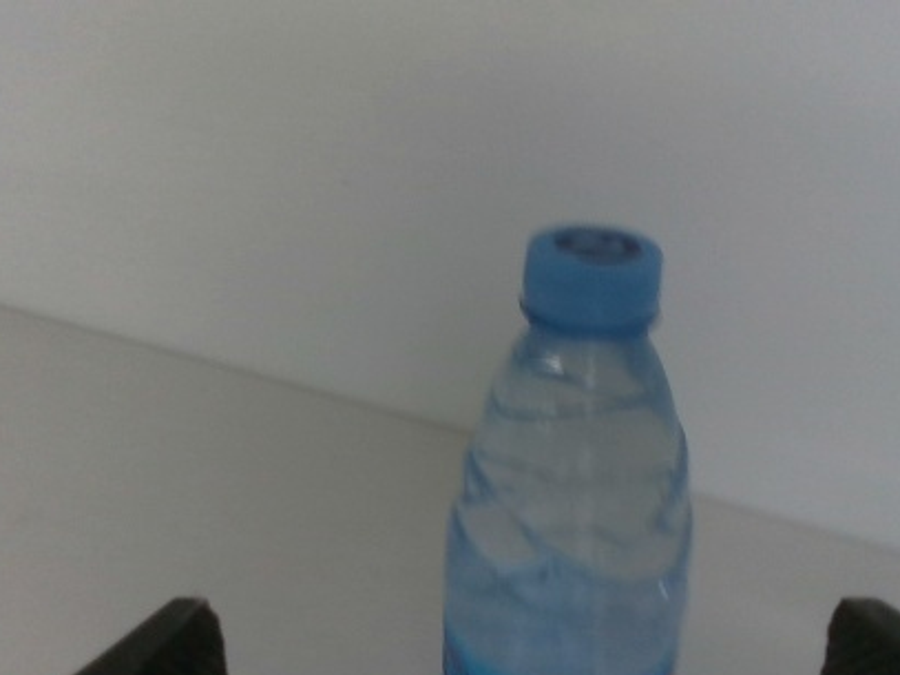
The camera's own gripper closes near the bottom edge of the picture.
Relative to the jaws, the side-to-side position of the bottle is 24 mm right.
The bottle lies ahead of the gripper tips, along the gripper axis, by 115 mm.
